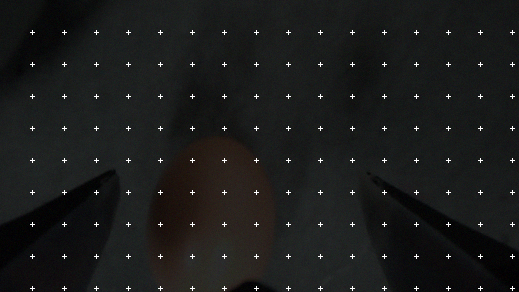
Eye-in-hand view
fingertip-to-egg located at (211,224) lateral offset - Left 10 millimetres.
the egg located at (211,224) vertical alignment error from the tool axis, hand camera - Down 4 millimetres.
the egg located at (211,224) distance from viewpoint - 119 millimetres.
